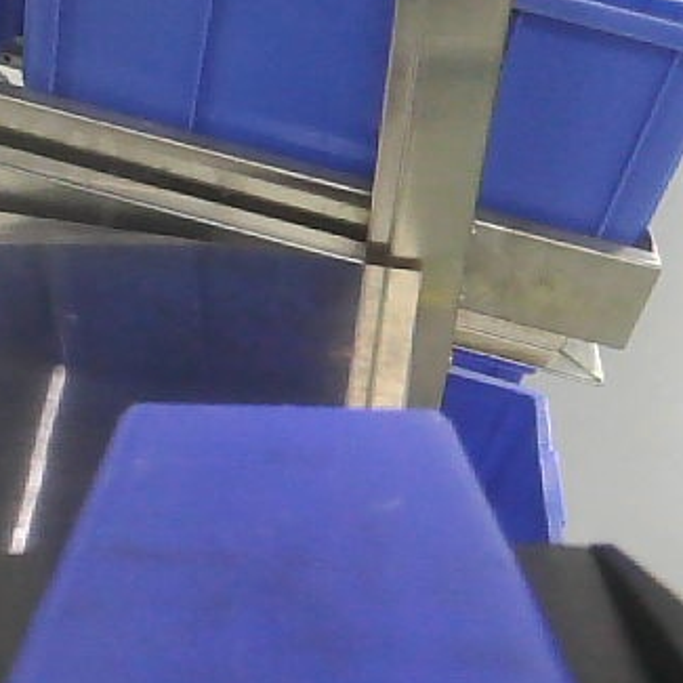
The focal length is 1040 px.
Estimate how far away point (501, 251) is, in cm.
68.7
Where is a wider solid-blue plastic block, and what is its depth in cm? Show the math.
Pixel: (288, 669)
Opposite edges: (28, 639), (551, 639)
Size in the image = 551 - 28 = 523 px
Physical size ~ 3.9 cm
Depth = focal length * physical size / size in the image = 1040 * 3.9 / 523 = 7.8 cm
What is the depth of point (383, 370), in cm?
55.6
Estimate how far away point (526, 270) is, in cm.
69.1
